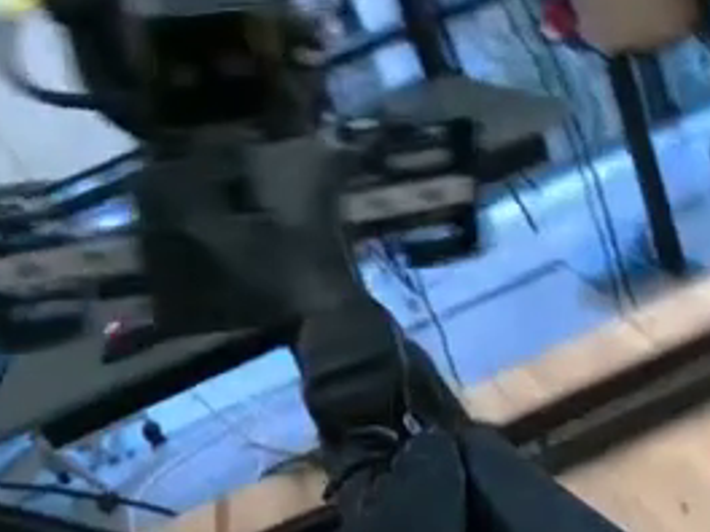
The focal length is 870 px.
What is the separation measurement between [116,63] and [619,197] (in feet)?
10.483

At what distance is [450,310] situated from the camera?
304.5 cm

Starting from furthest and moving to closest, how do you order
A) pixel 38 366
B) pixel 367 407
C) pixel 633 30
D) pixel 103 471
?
pixel 103 471 > pixel 633 30 > pixel 38 366 > pixel 367 407

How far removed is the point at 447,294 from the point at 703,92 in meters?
1.400

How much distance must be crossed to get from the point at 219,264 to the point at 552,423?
45.3cm

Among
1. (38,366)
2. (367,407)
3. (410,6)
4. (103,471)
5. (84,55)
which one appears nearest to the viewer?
(84,55)

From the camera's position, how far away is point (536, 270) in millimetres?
3088

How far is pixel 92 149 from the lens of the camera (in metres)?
3.096

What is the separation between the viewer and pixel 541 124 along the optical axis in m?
1.020

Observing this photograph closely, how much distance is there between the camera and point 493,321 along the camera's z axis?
2.835 metres

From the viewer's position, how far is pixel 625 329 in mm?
773

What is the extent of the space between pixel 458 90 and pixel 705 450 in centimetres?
76.8

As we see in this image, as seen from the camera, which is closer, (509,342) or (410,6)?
(410,6)

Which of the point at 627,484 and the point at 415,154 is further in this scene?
the point at 627,484

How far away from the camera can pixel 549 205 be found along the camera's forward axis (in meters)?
3.590

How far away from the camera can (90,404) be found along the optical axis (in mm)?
999

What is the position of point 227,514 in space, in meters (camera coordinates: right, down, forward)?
(-0.112, 0.220, 0.759)

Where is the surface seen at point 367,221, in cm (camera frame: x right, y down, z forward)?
(0.5, -1.6, 32.6)

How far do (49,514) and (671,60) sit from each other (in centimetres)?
345.1

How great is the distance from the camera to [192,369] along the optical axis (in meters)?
1.007

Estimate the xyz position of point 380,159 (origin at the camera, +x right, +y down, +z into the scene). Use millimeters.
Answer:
(10, -39, 327)

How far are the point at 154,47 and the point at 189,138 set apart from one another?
0.109 feet

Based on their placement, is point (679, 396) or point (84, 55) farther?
point (679, 396)
